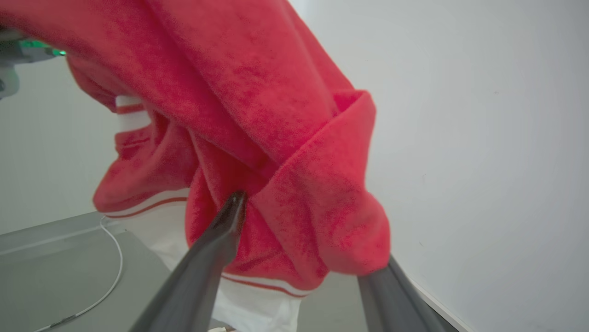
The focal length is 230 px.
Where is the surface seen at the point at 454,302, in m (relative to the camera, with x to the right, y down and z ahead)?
(0.341, 0.247, 0.458)

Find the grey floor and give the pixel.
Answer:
[46, 276]

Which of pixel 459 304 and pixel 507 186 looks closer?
pixel 507 186

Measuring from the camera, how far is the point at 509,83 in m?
0.344

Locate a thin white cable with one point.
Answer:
[120,270]

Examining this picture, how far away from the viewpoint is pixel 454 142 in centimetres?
42.1

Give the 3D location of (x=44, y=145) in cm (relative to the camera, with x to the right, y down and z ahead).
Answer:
(-60.4, -9.5, 51.5)

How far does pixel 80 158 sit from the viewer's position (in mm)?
554

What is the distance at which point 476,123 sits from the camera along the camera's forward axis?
390mm

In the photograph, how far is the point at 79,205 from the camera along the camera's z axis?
0.588 metres

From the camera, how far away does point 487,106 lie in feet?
1.222

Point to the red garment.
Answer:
(257,92)

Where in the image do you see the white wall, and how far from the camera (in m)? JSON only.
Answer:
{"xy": [483, 139], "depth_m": 0.386}

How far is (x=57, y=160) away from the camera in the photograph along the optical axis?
0.535 meters

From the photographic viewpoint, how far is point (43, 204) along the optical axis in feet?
1.779

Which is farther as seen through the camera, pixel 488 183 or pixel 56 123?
pixel 56 123

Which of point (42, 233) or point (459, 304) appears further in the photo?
point (42, 233)

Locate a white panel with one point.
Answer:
[257,309]

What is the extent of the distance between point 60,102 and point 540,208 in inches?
38.79

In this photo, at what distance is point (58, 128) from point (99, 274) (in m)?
0.361

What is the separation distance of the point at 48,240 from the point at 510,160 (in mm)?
1049

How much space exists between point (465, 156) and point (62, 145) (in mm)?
902
